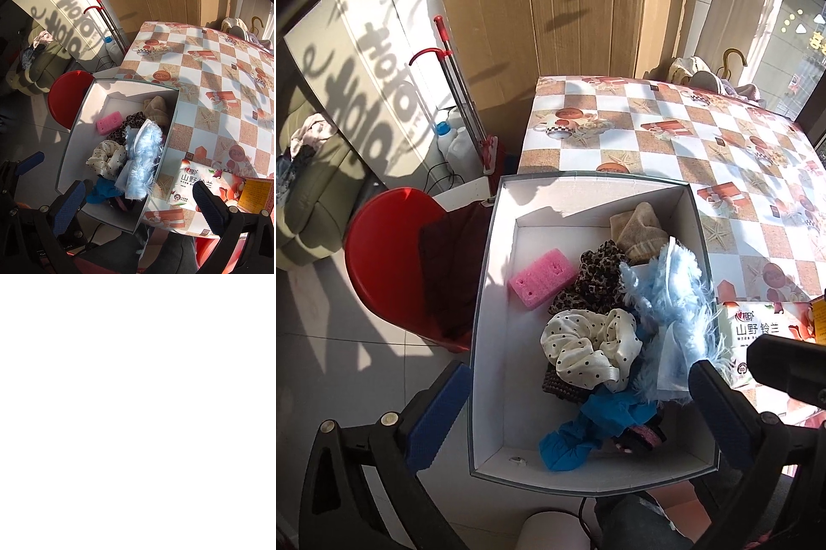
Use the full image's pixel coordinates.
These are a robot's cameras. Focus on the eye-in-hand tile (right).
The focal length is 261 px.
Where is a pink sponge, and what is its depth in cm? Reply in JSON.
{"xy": [543, 281], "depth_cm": 29.1}
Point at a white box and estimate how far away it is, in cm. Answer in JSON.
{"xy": [490, 296], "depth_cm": 23.3}
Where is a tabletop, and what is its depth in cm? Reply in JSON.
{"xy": [670, 114], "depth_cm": 43.0}
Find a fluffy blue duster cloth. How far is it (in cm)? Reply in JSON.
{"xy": [670, 312], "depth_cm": 19.7}
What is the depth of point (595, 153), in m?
0.385
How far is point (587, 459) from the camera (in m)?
0.228
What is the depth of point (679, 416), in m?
0.248
